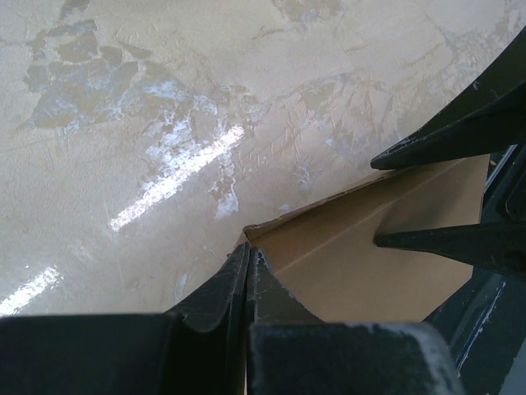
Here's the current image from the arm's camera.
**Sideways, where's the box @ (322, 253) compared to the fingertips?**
Probably 36 millimeters right.

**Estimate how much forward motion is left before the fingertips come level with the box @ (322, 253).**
Roughly 8 millimeters.

